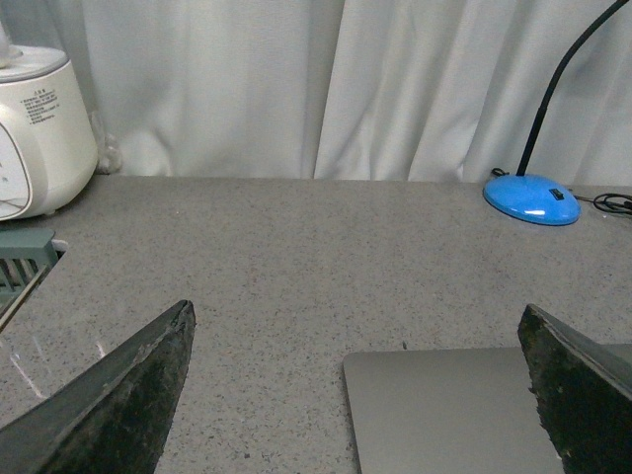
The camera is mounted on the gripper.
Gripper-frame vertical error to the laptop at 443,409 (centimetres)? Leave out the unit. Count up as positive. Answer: -19.6
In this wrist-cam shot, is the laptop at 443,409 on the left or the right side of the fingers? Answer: right
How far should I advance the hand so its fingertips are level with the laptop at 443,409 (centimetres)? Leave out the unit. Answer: 11.9
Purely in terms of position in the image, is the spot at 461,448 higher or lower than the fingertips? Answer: lower
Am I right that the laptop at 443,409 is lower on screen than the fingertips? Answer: yes
